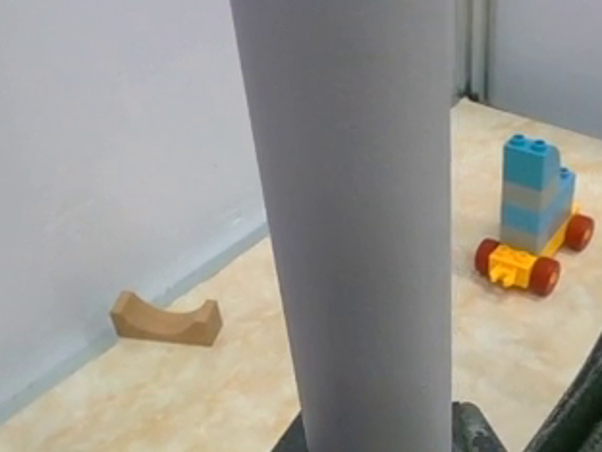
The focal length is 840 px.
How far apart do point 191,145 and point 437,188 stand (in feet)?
1.993

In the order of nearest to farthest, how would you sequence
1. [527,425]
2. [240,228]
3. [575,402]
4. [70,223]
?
[575,402] < [527,425] < [70,223] < [240,228]

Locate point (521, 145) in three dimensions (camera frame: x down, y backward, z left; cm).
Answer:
(-5.6, -57.7, -15.5)

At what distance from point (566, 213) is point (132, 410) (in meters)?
0.353

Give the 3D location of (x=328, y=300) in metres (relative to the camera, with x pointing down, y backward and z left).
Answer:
(0.007, -0.083, -0.003)

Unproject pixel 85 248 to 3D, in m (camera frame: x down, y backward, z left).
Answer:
(0.018, -0.632, 0.155)

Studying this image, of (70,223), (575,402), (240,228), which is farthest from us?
(240,228)

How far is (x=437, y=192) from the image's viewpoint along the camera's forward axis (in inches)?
3.14

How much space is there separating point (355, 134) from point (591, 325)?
55.5cm

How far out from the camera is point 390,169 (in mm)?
75

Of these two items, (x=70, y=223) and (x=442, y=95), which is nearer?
(x=442, y=95)

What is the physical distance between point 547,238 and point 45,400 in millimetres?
381

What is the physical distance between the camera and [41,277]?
610 mm

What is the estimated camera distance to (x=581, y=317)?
589 mm

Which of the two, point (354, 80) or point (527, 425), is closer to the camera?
point (354, 80)

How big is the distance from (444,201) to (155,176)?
592 millimetres

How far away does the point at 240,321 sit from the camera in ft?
2.081

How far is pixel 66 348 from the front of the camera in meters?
0.631

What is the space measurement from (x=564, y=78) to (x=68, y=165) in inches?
20.23

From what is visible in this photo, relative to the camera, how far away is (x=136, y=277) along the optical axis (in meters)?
0.669

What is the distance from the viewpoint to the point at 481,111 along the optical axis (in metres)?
0.862

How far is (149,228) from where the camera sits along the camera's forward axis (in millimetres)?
669

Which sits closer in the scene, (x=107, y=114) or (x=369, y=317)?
(x=369, y=317)
